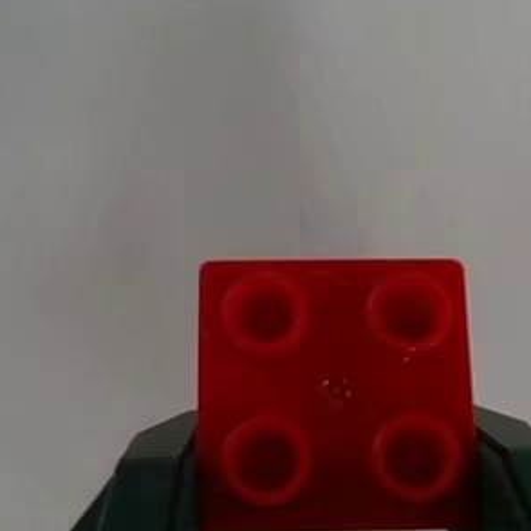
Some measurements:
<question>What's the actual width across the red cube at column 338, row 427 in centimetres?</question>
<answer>roughly 3.1 cm</answer>
